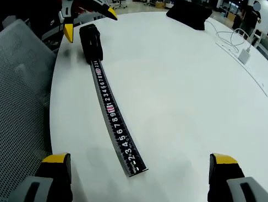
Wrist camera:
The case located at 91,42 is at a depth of 9.2in.
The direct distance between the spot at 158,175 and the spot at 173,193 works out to 1.5in.
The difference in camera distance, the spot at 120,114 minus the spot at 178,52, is -4.6in.
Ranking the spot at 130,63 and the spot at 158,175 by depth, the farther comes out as the spot at 130,63.
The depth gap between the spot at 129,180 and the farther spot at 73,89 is 3.6in.
